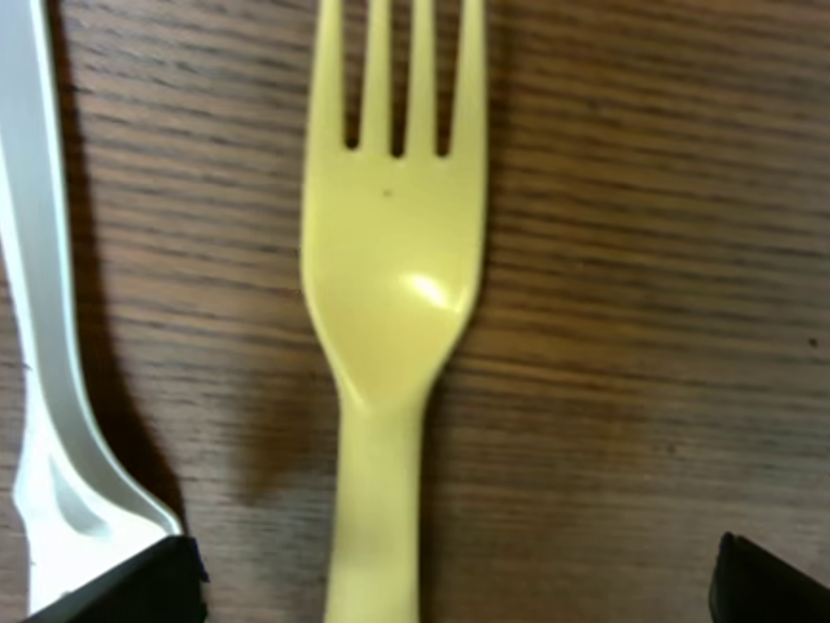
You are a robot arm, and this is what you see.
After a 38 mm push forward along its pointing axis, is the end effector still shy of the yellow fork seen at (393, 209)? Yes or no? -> No
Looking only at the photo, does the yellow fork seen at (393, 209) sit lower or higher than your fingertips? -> Higher
